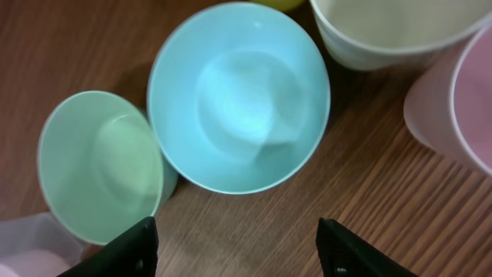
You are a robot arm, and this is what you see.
Question: How far is it, along the gripper's heading, from the fingertips to the light blue bowl seen at x=239, y=97?
Answer: 127 mm.

Question: How far is it, along the gripper's heading, from the fingertips to the pale pink bowl seen at x=461, y=100?
Answer: 87 mm.

Question: How far is it, along the gripper's heading, from the fingertips to the cream bowl seen at x=392, y=31?
Answer: 115 mm.

Question: Need to align with the cream bowl seen at x=392, y=31: what's my horizontal and vertical correction?
Answer: Right: 102 mm; up: 67 mm.

Question: How much should the hand move up or down, in its own frame, to line up with the pale pink bowl seen at x=461, y=100?
Answer: Up: 26 mm.

Question: From the jaws, how far left or right is the light blue bowl seen at x=239, y=97?
Answer: Left: 4 mm.

Question: to reach the pale pink bowl seen at x=461, y=100 do the jaws go right?
Answer: Yes.

